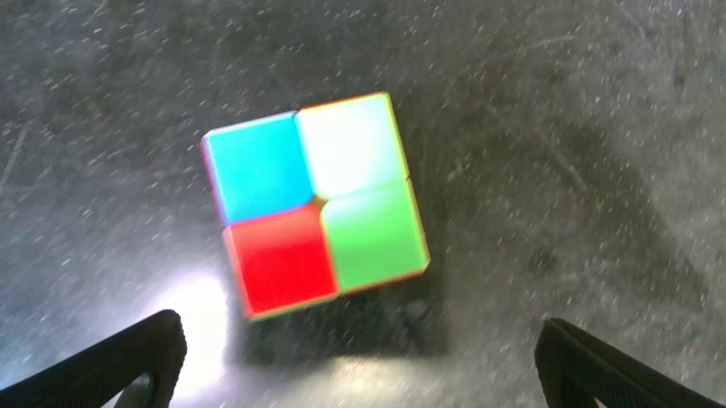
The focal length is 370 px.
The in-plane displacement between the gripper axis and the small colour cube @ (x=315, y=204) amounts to 13 millimetres left and 27 millimetres up.
